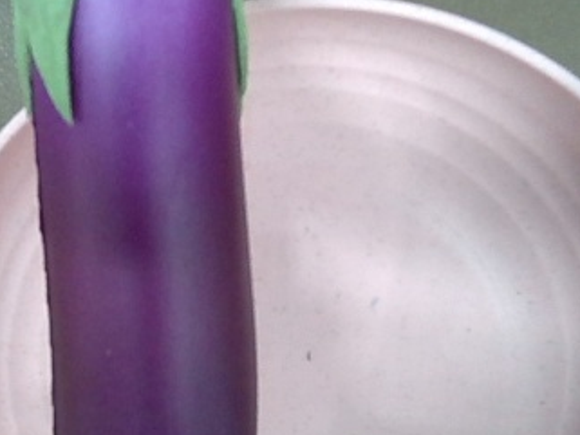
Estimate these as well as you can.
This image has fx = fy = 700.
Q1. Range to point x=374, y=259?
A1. 18.1 cm.

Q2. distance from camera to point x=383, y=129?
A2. 17.4 cm.

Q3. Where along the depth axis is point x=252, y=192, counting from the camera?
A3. 17.7 cm.

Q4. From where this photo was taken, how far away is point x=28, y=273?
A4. 17.8 cm.

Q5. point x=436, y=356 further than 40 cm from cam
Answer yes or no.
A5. No.

